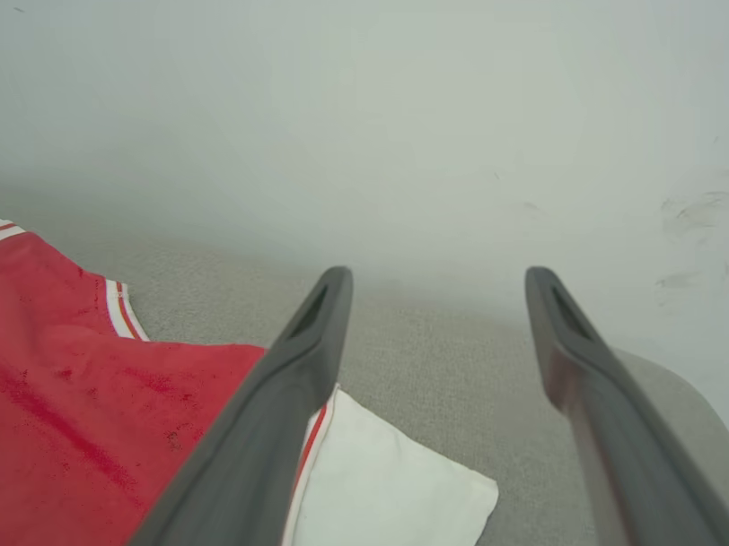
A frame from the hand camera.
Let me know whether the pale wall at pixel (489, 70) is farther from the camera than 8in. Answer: yes
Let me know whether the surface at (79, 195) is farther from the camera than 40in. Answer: no
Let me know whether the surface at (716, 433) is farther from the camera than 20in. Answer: no
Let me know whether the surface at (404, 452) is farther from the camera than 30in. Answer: no
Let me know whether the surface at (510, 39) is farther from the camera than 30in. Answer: no
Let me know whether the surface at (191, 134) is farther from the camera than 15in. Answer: yes
